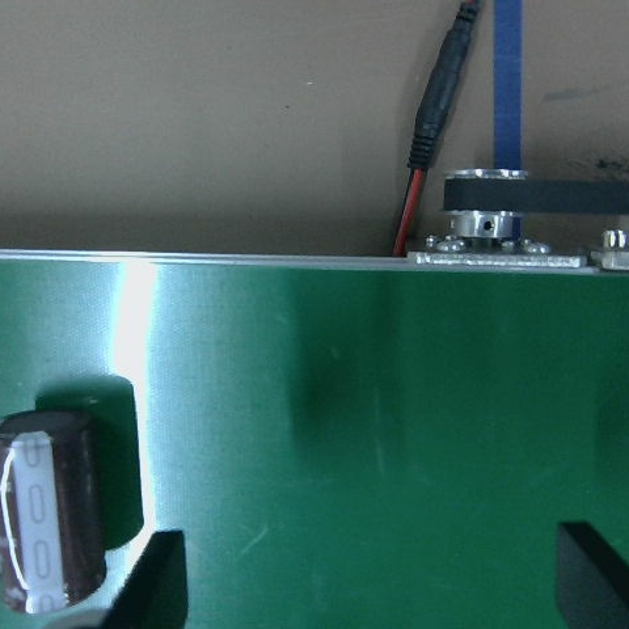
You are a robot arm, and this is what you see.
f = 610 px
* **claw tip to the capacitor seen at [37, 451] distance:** 0.097 m
